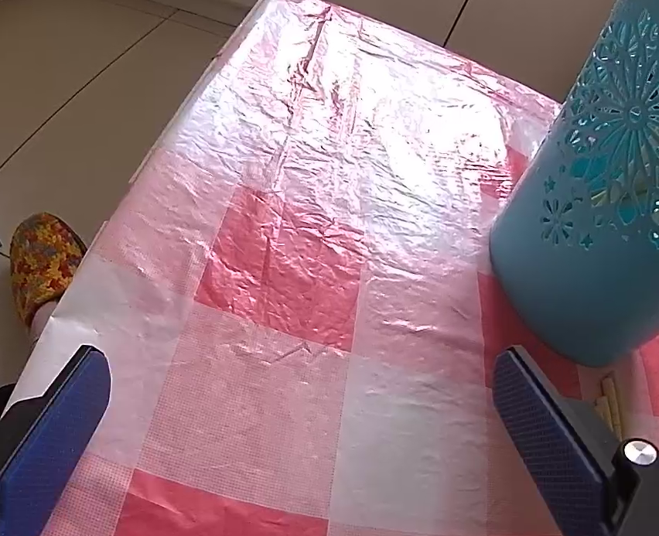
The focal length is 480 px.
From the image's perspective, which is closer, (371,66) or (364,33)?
(371,66)

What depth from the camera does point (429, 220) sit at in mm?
212

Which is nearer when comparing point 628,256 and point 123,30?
point 628,256

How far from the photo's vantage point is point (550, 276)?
0.179 m

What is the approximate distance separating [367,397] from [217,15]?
117.1 centimetres

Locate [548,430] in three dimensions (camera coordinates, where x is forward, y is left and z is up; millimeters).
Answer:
(87, -45, -34)

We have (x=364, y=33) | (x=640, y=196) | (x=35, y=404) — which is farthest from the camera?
(x=364, y=33)

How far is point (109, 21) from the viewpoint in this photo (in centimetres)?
95.9

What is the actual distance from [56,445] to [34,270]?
0.504 m

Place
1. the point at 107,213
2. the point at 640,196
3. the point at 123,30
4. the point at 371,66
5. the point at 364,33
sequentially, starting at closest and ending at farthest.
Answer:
the point at 640,196 < the point at 371,66 < the point at 364,33 < the point at 107,213 < the point at 123,30

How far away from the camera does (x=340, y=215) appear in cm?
19.3

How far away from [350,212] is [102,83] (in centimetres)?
85.6

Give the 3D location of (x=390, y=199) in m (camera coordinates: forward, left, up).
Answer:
(0.211, -0.027, 0.031)

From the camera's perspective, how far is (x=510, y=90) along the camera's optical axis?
1.116ft

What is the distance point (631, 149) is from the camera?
133 millimetres

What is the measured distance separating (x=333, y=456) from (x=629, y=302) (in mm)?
123

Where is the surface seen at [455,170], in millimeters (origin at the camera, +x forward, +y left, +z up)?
(244, -68, 51)

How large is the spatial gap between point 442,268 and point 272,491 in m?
0.116

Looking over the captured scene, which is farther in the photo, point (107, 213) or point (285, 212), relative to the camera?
point (107, 213)

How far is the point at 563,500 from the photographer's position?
7.7 cm

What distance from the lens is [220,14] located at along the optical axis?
105.8 centimetres

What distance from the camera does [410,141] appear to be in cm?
24.4

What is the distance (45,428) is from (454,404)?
0.129 m
